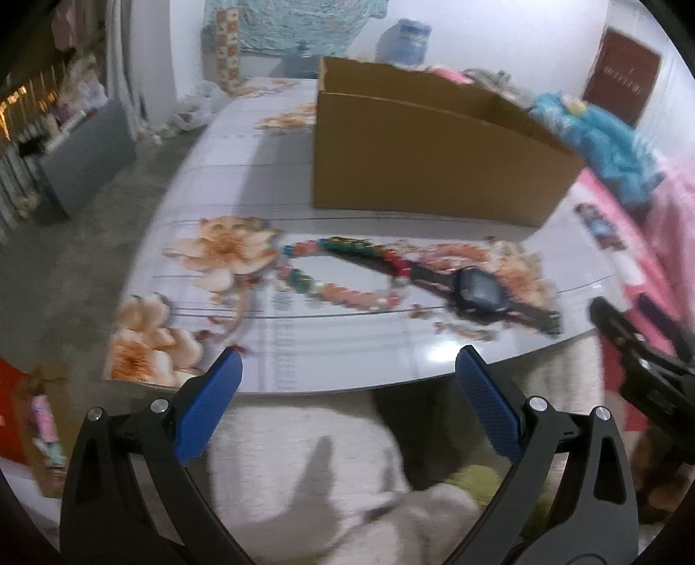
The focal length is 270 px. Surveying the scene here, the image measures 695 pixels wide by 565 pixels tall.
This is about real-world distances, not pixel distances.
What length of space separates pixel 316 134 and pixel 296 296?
0.124 m

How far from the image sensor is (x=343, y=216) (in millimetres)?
245

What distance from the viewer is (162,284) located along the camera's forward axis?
0.571 ft

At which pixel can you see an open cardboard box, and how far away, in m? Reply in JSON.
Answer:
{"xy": [430, 161], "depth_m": 0.205}

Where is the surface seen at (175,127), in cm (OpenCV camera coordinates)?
(-109.7, -93.7, 121.6)

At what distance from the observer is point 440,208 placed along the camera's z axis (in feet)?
0.835

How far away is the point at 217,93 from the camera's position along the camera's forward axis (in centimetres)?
131.8

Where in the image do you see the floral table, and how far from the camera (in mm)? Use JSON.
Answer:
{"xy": [339, 348], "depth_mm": 172}

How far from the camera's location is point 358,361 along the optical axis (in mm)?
168

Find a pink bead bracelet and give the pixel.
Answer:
(456, 252)

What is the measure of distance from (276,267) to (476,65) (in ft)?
8.224

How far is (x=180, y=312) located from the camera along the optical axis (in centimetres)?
16.4

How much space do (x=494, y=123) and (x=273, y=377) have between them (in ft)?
1.550

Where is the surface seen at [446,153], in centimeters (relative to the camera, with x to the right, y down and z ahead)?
(8.1, -10.4, 19.8)

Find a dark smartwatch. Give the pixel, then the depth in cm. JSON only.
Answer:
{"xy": [478, 290], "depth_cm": 19.6}

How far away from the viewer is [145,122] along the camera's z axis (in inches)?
46.83

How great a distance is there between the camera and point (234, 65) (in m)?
1.343

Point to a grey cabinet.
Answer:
[87,161]

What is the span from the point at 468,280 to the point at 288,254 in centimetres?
14.7

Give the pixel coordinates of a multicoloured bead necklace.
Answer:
(343, 274)

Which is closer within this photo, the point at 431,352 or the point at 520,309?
the point at 431,352

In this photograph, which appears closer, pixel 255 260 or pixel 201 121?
pixel 255 260
